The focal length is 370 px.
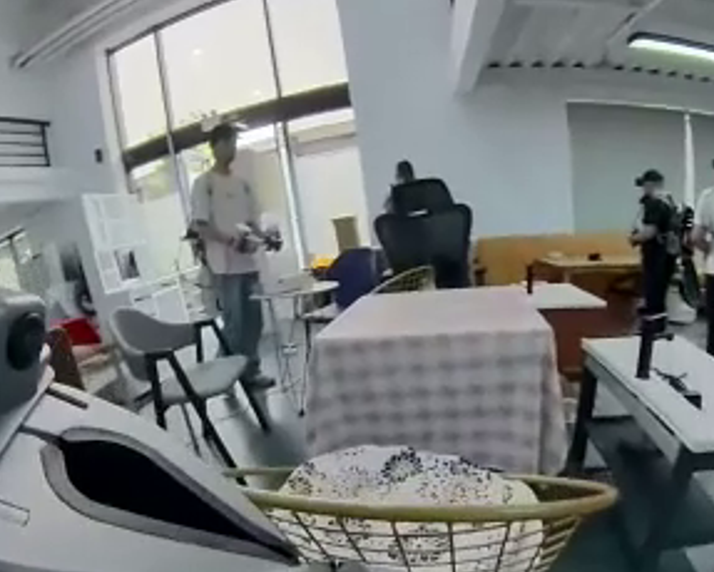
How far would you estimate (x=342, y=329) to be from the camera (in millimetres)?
1069

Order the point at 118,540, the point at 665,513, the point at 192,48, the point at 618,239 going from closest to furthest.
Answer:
the point at 118,540
the point at 665,513
the point at 618,239
the point at 192,48

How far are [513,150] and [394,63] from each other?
5.419 feet

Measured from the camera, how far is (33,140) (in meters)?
4.261

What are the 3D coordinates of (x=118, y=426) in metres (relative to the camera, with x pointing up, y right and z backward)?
(-0.049, -0.090, -0.117)

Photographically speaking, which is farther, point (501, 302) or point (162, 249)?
point (162, 249)

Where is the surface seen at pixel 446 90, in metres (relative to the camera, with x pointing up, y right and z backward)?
(2.240, 1.005, -4.185)

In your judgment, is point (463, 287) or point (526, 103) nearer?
point (463, 287)

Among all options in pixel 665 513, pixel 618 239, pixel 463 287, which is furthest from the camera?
pixel 618 239

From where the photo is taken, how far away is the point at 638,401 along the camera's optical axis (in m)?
0.873

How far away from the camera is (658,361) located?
108.7 cm

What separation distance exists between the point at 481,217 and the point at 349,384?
3.810 meters

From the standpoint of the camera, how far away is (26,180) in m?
3.959

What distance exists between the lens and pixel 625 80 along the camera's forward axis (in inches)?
151.10

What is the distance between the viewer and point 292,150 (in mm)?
4746

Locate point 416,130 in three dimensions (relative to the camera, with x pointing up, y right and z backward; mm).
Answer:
(1792, 678, -4310)

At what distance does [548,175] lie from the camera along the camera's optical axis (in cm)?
414.5

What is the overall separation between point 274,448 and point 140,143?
514.7cm

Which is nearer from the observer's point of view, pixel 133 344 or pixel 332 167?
pixel 133 344

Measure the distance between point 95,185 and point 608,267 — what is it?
6355 millimetres

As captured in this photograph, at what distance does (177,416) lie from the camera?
75.17 inches

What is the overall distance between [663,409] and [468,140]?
158.02 inches

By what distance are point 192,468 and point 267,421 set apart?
192.2 cm
